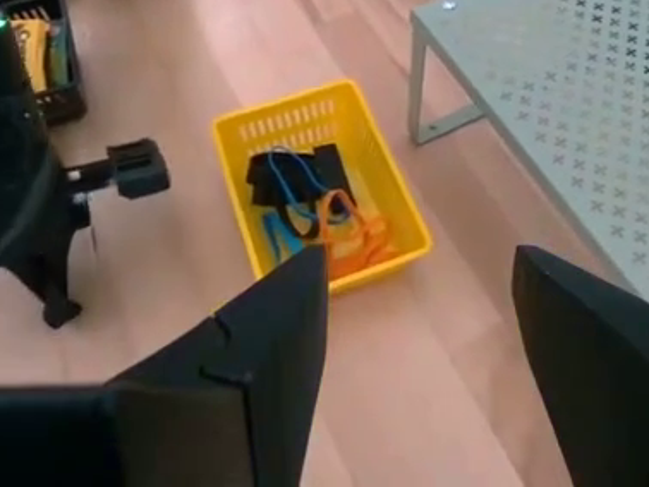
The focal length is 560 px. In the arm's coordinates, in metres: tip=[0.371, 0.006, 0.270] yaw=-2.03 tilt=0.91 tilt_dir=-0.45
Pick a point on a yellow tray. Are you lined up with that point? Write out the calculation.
Yellow tray: pixel (327, 196)
Where the gripper would land if it went straight down: (399, 438)
Gap right in the image ≈ -0.051 m
Gap up in the image ≈ 0.160 m
Image right, in the arm's axes = (cos(yaw), sin(yaw)) = (cos(-2.03), sin(-2.03)) = (-0.443, -0.896)
Image up, in the arm's axes = (-sin(yaw), cos(yaw)) = (0.896, -0.443)
Move = gap right × image right + gap up × image up = -0.051 × (-0.443, -0.896) + 0.160 × (0.896, -0.443) = (0.166, -0.025) m
Goal = tip + move = (0.371, 0.006) + (0.166, -0.025) = (0.537, -0.019) m
Length of the move = √(0.166² + (-0.025)²) = 0.168 m
Lined up (within 0.02 m)? 0.168 ≥ 0.02, so no
